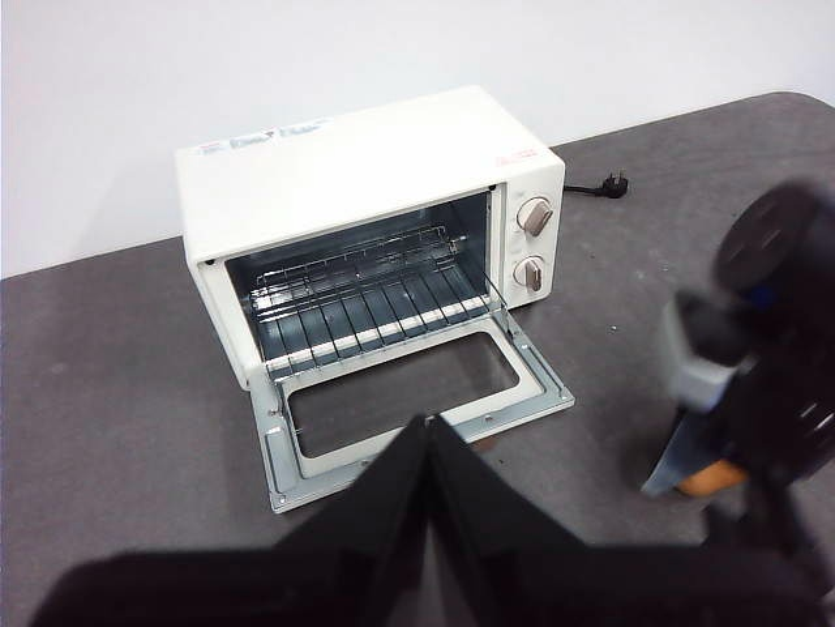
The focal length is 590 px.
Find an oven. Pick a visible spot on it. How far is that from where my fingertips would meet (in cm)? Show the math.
Where the fingertips would meet: pixel (432, 457), depth ≈ 12.3 cm
Oven: pixel (360, 242), depth ≈ 74.7 cm
Forward = object depth - fingertip depth = 74.7 - 12.3 = 62.4 cm
Right of the fingertips ≈ -8.5 cm
Down from the fingertips ≈ -12.1 cm
Distance = √(forward² + right² + down²) = √(62.4² + (-8.5)² + (-12.1)²) = 64.1 cm
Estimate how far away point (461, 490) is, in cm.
9.4
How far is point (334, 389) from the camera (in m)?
0.65
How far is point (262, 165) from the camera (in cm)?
60.7
